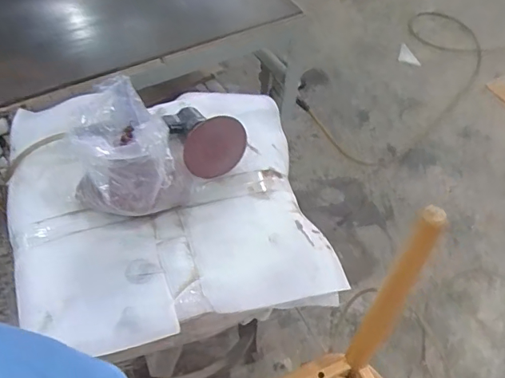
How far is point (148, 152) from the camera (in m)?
0.705
